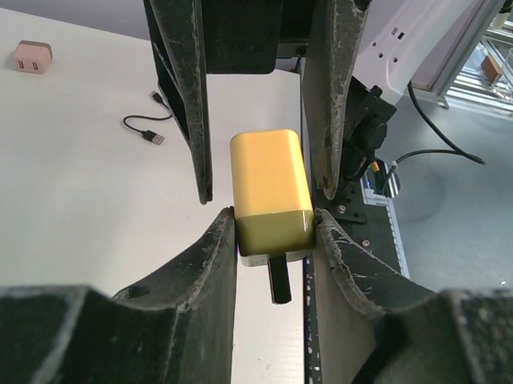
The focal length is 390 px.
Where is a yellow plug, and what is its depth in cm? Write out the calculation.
Position in the image: (270, 187)
Edge pixels: (236, 219), (313, 213)
Apparent size = √((313 − 236)² + (219 − 213)²) = 77 px
Real size ≈ 2.6 cm
Depth = focal length × real size / apparent size = 390 × 2.6 / 77 = 13.2 cm
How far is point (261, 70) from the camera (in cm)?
20.4
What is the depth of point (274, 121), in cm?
61.7
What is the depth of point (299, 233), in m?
0.125
